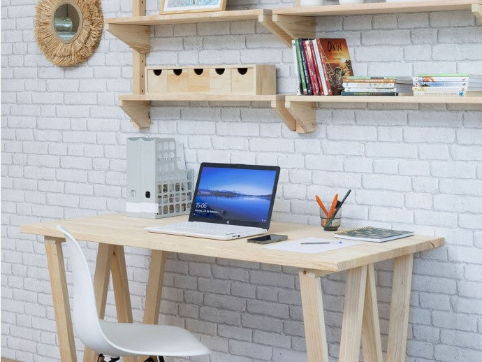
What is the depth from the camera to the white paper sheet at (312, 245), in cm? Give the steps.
Edges: (267, 245), (356, 245)
Actual size across the view ≈ 29.4 cm
Size in the image = 356 − 267 = 89 px
Focal length ≈ 930 px
Distance = focal length × actual size / size in the image = 930 × 29.4 / 89 = 307.2 cm
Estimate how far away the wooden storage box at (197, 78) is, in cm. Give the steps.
Edges: (199, 68), (199, 92)
Actual size across the view ≈ 9.6 cm
Size in the image = 92 − 68 = 24 px
Distance = focal length × actual size / size in the image = 930 × 9.6 / 24 = 372.0 cm
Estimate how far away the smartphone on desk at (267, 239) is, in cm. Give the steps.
Edges: (247, 242), (287, 236)
Actual size across the view ≈ 13.9 cm
Size in the image = √((287 − 247)² + (242 − 236)²) = 40 px
Distance = focal length × actual size / size in the image = 930 × 13.9 / 40 = 323.2 cm
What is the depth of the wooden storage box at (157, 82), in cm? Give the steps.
Edges: (156, 68), (156, 94)
Actual size across the view ≈ 10.7 cm
Size in the image = 94 − 68 = 26 px
Distance = focal length × actual size / size in the image = 930 × 10.7 / 26 = 382.7 cm
